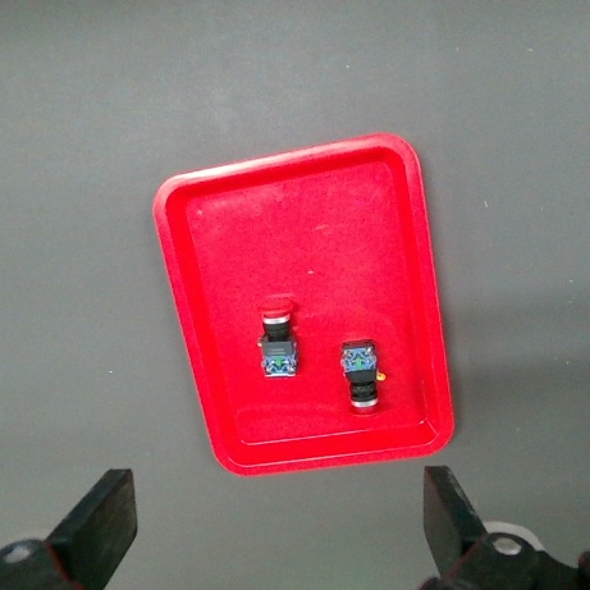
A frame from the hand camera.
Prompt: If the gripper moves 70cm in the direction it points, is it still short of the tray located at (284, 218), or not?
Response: nope

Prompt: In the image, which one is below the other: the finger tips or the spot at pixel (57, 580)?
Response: the spot at pixel (57, 580)

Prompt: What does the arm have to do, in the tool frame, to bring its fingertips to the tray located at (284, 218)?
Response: left 1.9cm, up 12.8cm, forward 35.6cm

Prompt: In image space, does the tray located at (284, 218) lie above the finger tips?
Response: yep

